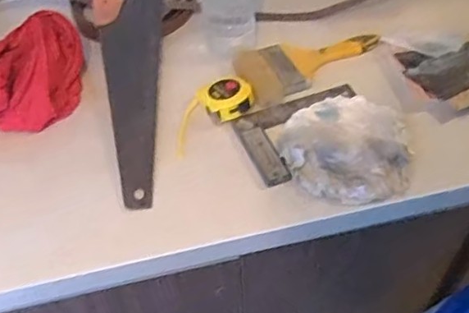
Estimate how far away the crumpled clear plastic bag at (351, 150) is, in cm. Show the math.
Edge pixels: (277, 151), (410, 151)
Real size ≈ 17.4 cm
Size in pixels = 410 - 277 = 133 px
Focal length ≈ 540 px
Distance = focal length · real size / size in pixels = 540 · 17.4 / 133 = 70.6 cm
